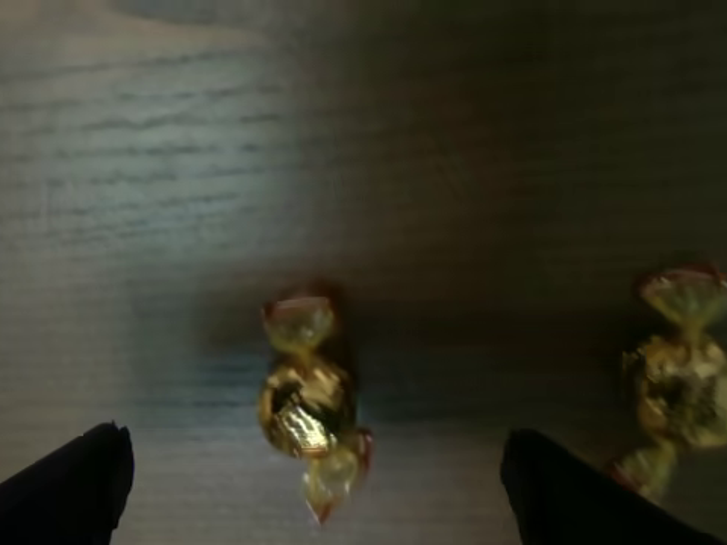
Please report the distance between the lens and the gold-wrapped candy near (308, 400). (Unit: centimetres) about 10.5 centimeters
How far from the camera would you say the spot at pixel (677, 137) is in centimetres? about 11.0 centimeters
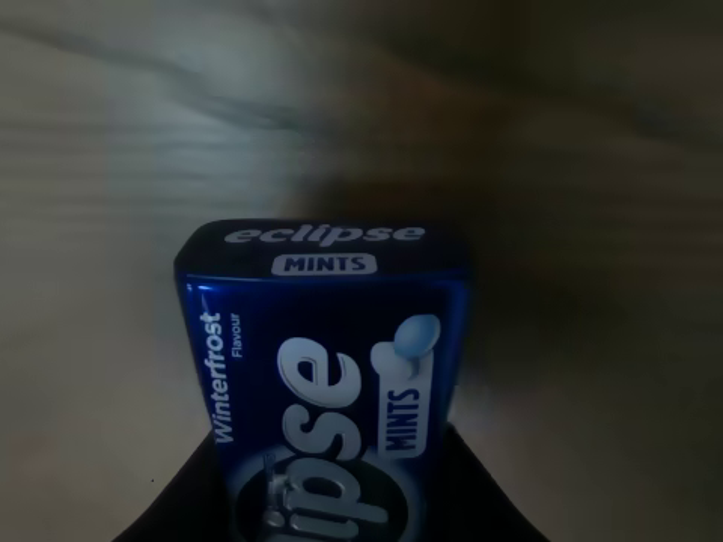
Please report the distance between the lens and the spot at pixel (134, 56). (Unit: centimetres) about 10.1 centimeters
How far from the camera would you say the spot at pixel (360, 506) is in centimetres? about 6.9 centimeters
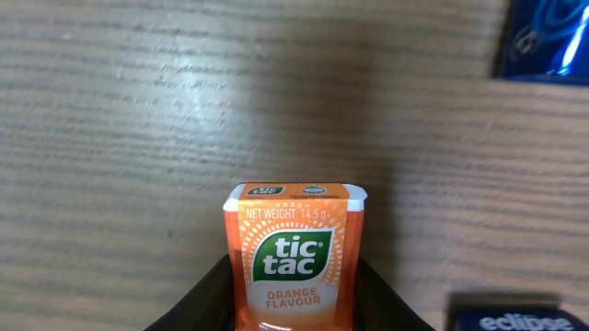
Please report the distance between the lens and the upright orange candy box near (294, 262). (Unit: centimetres) about 8.0 centimeters
How far from the camera would you say the spot at pixel (534, 152) is in centimetres? about 9.3 centimeters
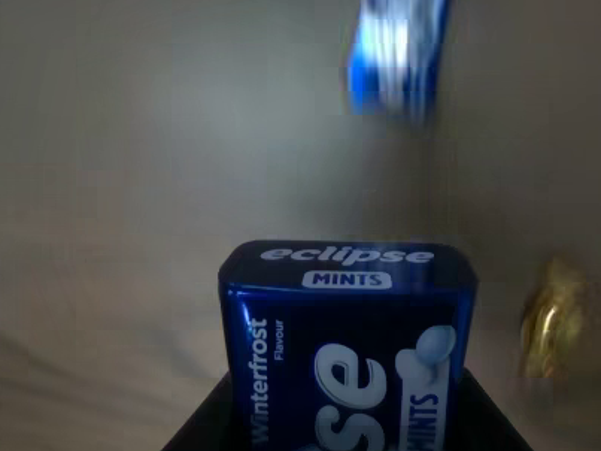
Please report the distance between the lens and the blue mint tin near (351, 342). (Unit: centimetres) about 6.4 centimeters
How far from the camera would you say the gold candies near (552, 323) is in centimetres? about 22.6 centimeters
